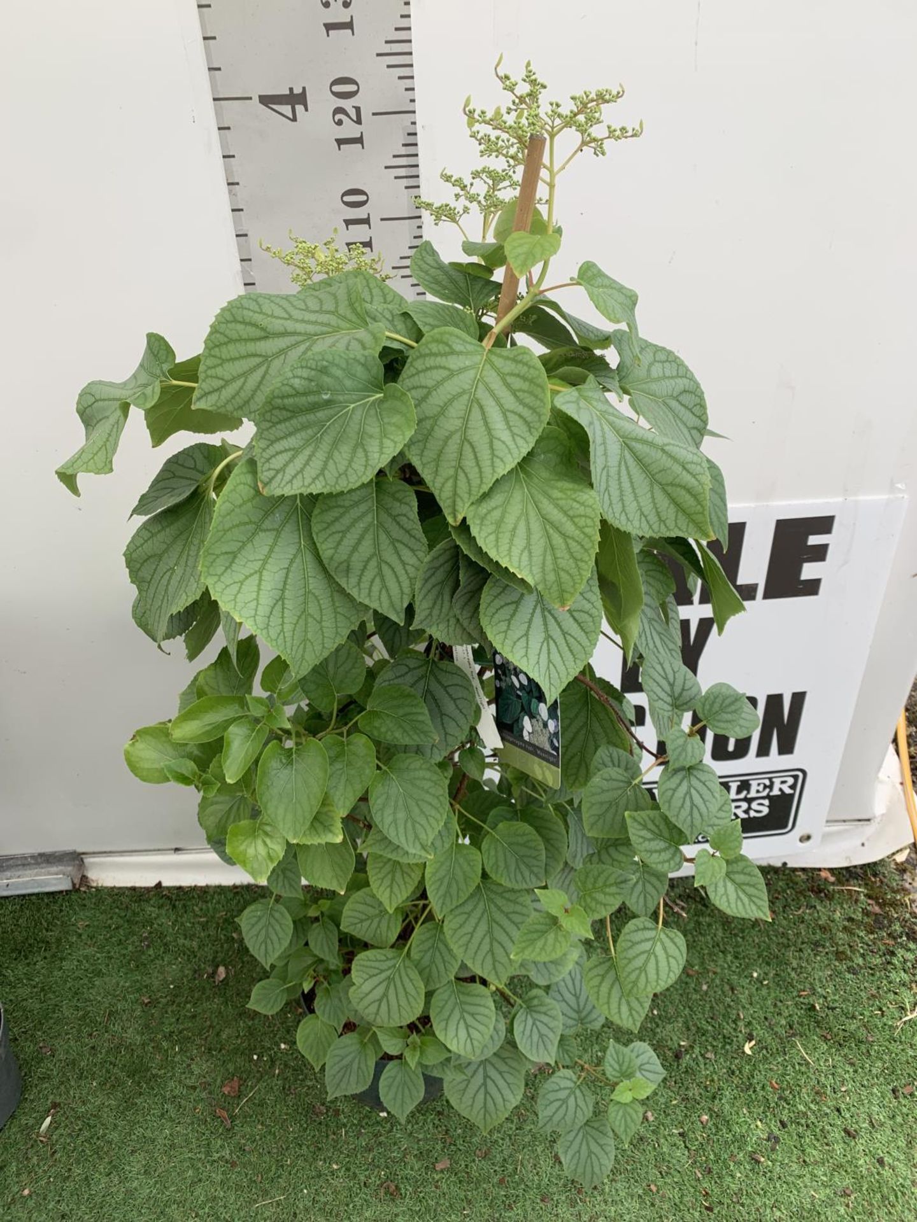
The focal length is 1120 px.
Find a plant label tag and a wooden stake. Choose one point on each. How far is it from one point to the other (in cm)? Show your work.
Plant label tag: pixel (527, 723), depth ≈ 118.9 cm
Wooden stake: pixel (523, 216), depth ≈ 103.3 cm
Difference across the image ≈ 48.5 cm
Depth difference = 118.9 - 103.3 = 15.6 cm
Total distance = √(difference across the image² + depth difference²) = √(48.5² + 15.6²) = 50.9 cm
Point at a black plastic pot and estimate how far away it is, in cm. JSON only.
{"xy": [374, 1089], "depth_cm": 168.9}
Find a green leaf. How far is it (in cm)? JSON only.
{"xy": [274, 573], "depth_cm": 98.2}
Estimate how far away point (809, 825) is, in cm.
218.0
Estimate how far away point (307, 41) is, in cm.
147.4
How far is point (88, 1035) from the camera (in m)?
1.893
